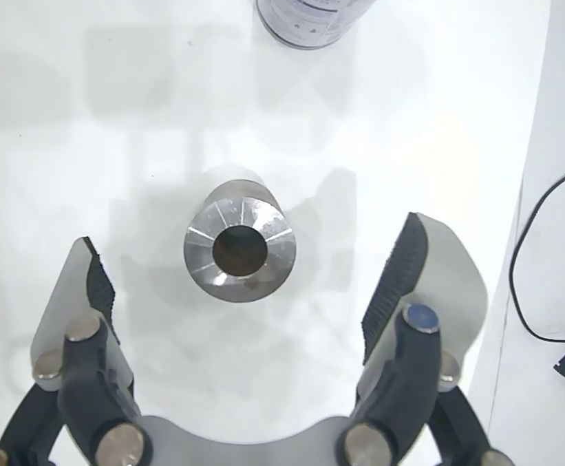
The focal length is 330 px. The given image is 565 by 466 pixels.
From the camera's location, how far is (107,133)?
143 millimetres

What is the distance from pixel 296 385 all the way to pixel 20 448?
0.141 meters

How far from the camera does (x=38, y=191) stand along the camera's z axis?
14.8cm

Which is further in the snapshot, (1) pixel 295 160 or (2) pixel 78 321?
(1) pixel 295 160

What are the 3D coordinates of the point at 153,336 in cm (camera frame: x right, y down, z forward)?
(-6.8, 5.5, 17.5)

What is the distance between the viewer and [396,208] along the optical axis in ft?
0.540

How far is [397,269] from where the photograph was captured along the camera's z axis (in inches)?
3.82

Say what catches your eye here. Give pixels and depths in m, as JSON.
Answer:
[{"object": "short metal cylinder", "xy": [243, 255], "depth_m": 0.111}]

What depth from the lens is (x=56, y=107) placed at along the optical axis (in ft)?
0.450

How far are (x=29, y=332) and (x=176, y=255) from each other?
0.090 metres

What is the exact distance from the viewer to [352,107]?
148mm

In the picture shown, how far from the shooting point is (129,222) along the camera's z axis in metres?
0.156

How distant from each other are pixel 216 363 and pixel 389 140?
14.4 centimetres

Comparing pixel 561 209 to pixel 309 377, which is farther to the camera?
pixel 561 209

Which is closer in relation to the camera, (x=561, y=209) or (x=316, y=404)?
(x=316, y=404)

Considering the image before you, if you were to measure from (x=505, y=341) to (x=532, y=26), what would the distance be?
0.946m

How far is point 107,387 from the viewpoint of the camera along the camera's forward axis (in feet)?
0.225

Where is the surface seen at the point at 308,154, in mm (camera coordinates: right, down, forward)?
(12, -34, 153)
